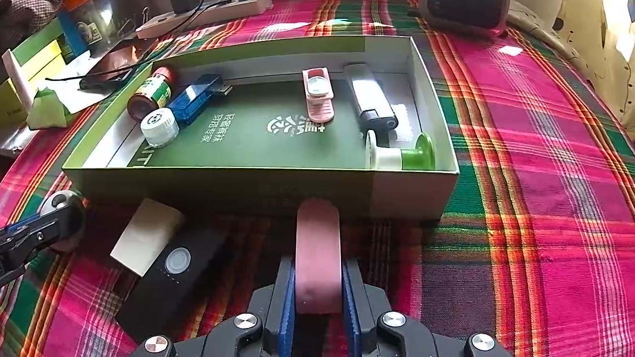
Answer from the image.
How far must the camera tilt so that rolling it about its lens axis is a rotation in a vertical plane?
48°
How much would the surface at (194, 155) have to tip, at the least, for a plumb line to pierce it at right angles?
0°
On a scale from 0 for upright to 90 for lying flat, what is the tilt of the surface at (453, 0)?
4°
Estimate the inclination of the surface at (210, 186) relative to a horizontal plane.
89°
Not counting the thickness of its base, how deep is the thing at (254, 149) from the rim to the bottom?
3.4 cm
